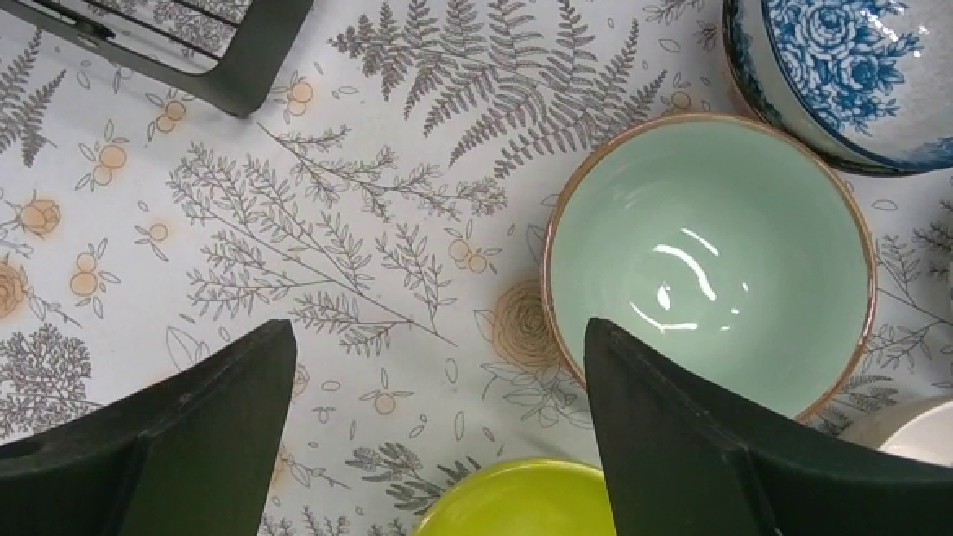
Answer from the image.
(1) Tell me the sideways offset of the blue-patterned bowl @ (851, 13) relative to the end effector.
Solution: Estimate: 17.4 cm right.
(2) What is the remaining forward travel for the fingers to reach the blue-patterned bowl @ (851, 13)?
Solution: 17.0 cm ahead.
